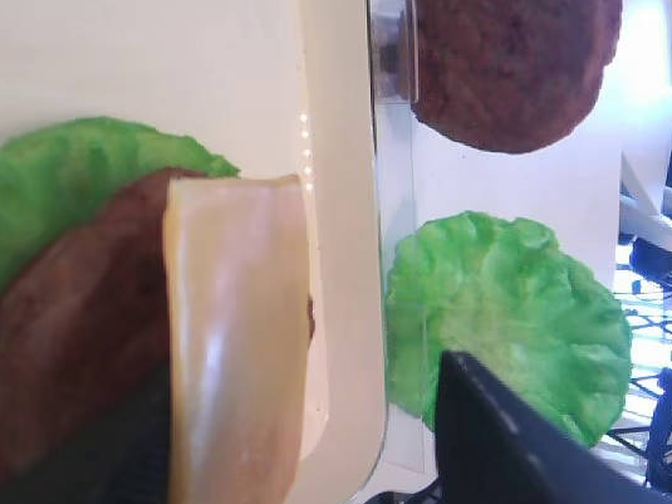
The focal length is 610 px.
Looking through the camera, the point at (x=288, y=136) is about 22.8 cm away.
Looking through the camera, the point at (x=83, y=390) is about 12.8 cm away.
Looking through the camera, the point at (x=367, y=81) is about 22.8 cm away.
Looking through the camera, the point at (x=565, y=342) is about 26.8 cm away.
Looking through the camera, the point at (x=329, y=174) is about 24.2 cm away.
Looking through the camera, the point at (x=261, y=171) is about 22.0 cm away.
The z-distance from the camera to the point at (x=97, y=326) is 13.0 cm.
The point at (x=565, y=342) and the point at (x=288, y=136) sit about 14.7 cm from each other.
